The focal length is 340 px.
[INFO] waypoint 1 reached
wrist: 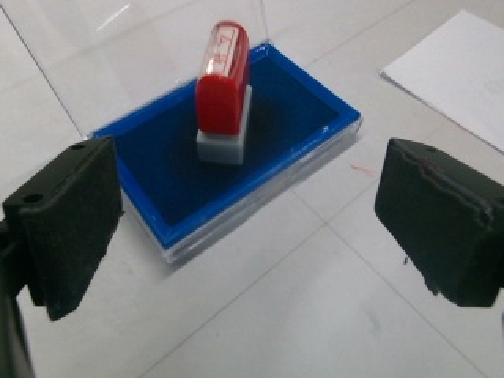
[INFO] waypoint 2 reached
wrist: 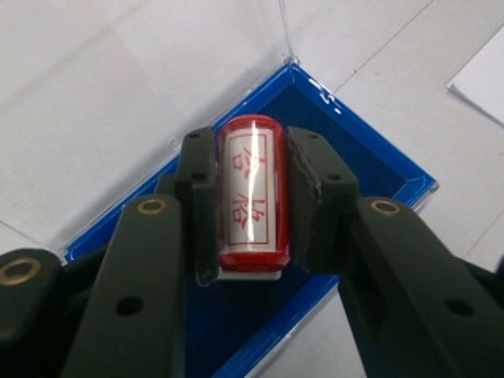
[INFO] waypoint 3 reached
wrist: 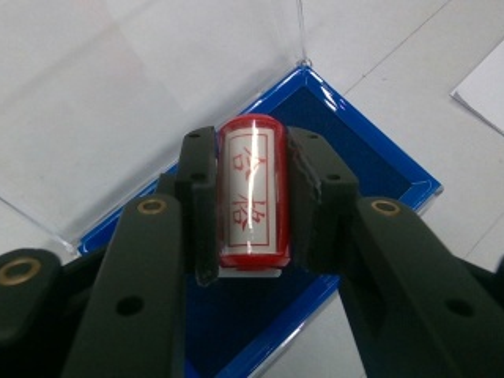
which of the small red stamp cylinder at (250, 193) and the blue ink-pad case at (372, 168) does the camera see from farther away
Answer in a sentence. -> Comparing how far the small red stamp cylinder at (250, 193) and the blue ink-pad case at (372, 168) are from the camera, the farther is the blue ink-pad case.
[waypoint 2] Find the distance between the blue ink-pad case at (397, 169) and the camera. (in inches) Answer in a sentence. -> From the look of it, the blue ink-pad case at (397, 169) is 5.7 in from the camera.
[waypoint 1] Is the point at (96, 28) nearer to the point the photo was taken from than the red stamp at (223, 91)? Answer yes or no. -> no
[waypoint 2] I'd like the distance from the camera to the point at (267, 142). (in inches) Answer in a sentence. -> The distance from the camera to the point at (267, 142) is 4.1 in.
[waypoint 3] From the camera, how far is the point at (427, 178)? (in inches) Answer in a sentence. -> The picture puts the point at (427, 178) at a depth of 5.9 in.
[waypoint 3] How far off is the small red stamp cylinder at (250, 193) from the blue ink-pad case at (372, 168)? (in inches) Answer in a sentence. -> The distance separating the blue ink-pad case at (372, 168) and the small red stamp cylinder at (250, 193) is roughly 2.9 in.
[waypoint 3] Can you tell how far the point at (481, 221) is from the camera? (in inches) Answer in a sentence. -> The picture puts the point at (481, 221) at a depth of 6.4 in.
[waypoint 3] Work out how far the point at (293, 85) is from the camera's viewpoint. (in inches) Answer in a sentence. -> The point at (293, 85) appears at a camera distance of 6.3 in.
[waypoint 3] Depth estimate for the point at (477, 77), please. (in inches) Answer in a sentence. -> The distance from the camera to the point at (477, 77) comes out to 7.3 in.
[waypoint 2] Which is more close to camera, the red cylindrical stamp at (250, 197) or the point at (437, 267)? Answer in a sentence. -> Between the red cylindrical stamp at (250, 197) and the point at (437, 267), the lens is nearest to the point at (437, 267).
